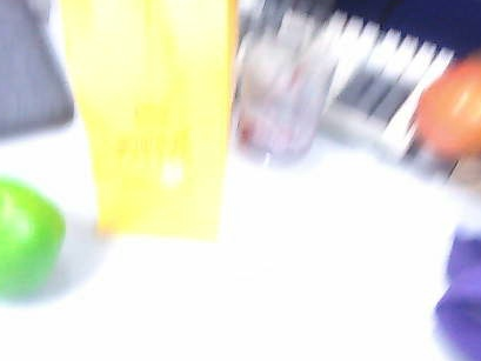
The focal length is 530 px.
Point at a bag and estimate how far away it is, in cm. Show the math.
Pixel: (148, 64)
Endpoints: (71, 81), (229, 81)
Apparent span = 229 - 71 = 158 px
True span ~ 9.2 cm
Distance = focal length * true span / apparent span = 530 * 9.2 / 158 = 30.9 cm
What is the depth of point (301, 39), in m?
0.56
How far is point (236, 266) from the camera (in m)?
0.40
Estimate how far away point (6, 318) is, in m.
0.35
